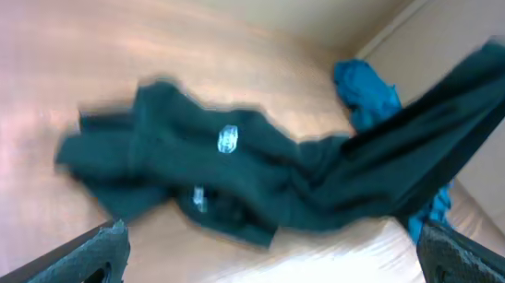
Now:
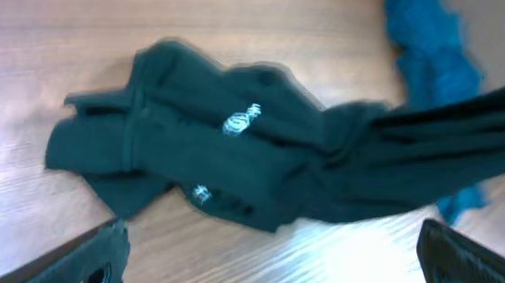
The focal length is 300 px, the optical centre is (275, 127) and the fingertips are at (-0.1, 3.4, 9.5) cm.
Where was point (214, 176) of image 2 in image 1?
[213, 178]
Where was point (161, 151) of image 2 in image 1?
[163, 158]
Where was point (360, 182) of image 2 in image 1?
[341, 192]
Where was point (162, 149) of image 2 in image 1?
[165, 156]
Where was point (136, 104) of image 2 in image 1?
[141, 120]
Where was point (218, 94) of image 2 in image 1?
[209, 120]
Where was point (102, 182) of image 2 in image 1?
[102, 188]
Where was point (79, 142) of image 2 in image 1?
[89, 147]
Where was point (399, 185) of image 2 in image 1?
[375, 186]
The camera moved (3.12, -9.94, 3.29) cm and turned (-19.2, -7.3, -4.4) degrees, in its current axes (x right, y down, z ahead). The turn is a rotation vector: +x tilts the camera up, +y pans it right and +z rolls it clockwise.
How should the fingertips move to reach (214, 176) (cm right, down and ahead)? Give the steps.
Match in image 1: (213, 178)
Lens distortion: small
Corrected for the turn = (213, 178) rotated by (19.2, 7.3, 4.4) degrees = (252, 73)
Shift in y = 73 - 176 = -103 px
Pixels from centre = 73 - 127 = -54 px
Depth = (focal length * move down - pixels from centre * move ahead) / shift = (300 * (-9.94) - (-54) * 3.29) / (-103) = (-2982 - (-177.66)) / (-103) = -2804.34 / (-103) = 27.2 cm
Right of the camera = (x - centre x) * depth / focal length = (214 - 275) * 27.2 / 300 = -5.5 cm
Down from the camera = (y - centre y) * depth / focal length = (176 - 127) * 27.2 / 300 = 4.4 cm
Offset = (right, down, depth) - fingertips = (-5.5, 4.4, 27.2) - (-0.1, 3.4, 9.5) = (-5.4, 1.0, 17.7) cm
Between the fingers? no
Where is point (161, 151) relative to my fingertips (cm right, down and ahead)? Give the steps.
Match in image 1: (163, 158)
Lens distortion: small
Corrected for the turn = (163, 158) rotated by (19.2, 7.3, 4.4) degrees = (205, 50)
Shift in y = 50 - 151 = -101 px
Pixels from centre = 50 - 127 = -77 px
Depth = (focal length * move down - pixels from centre * move ahead) / shift = (300 * (-9.94) - (-77) * 3.29) / (-101) = (-2982 - (-253.33)) / (-101) = -2728.67 / (-101) = 27.0 cm
Right of the camera = (x - centre x) * depth / focal length = (161 - 275) * 27.0 / 300 = -10.3 cm
Down from the camera = (y - centre y) * depth / focal length = (151 - 127) * 27.0 / 300 = 2.2 cm
Offset = (right, down, depth) - fingertips = (-10.3, 2.2, 27.0) - (-0.1, 3.4, 9.5) = (-10.2, -1.2, 17.5) cm
Between the fingers? no
